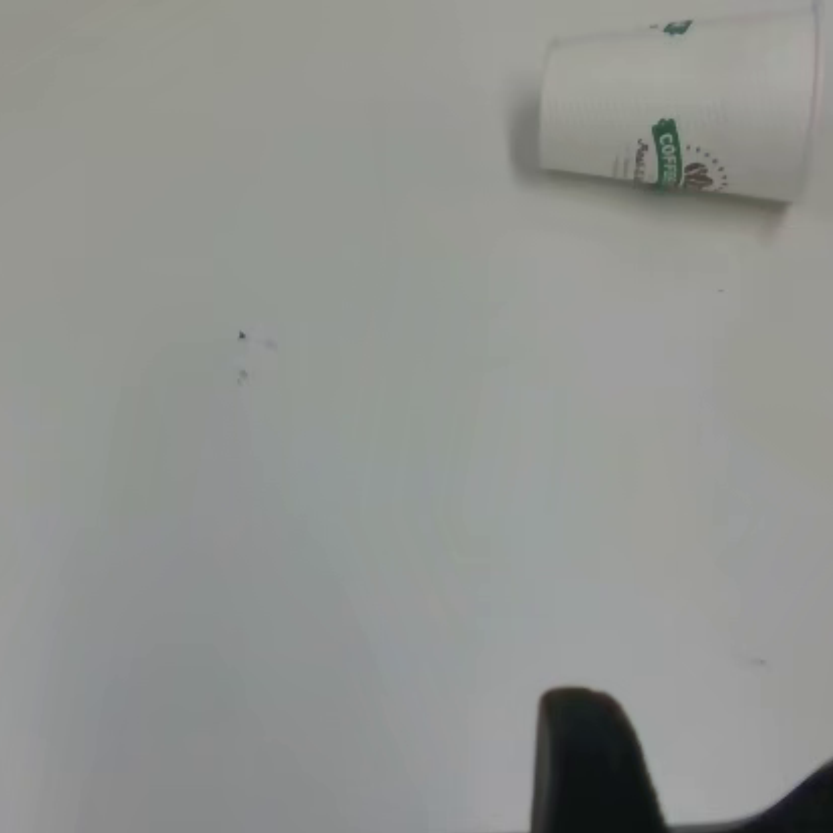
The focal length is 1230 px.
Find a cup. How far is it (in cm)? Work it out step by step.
Pixel: (685, 105)
Endpoints: (542, 104), (815, 104)
Size in pixels = 815 - 542 = 273 px
Physical size ≈ 11.8 cm
Depth = focal length · physical size / size in pixels = 1230 · 11.8 / 273 = 53.2 cm
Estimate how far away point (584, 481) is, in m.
0.53
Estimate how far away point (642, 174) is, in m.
0.58
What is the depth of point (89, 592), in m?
0.51
